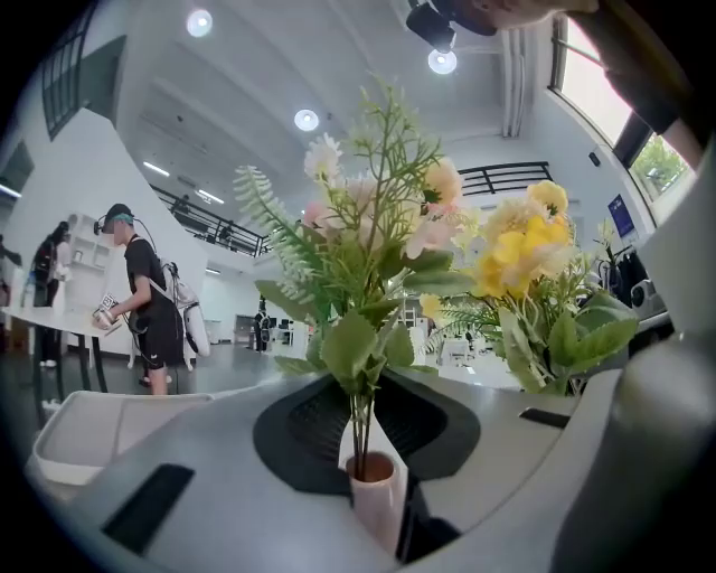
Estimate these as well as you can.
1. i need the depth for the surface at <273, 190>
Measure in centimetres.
The surface at <273, 190> sits about 528.1 centimetres away.
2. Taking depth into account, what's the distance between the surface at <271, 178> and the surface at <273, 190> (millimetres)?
About 504 millimetres apart.
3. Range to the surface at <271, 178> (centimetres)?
It's roughly 484.5 centimetres from the lens.
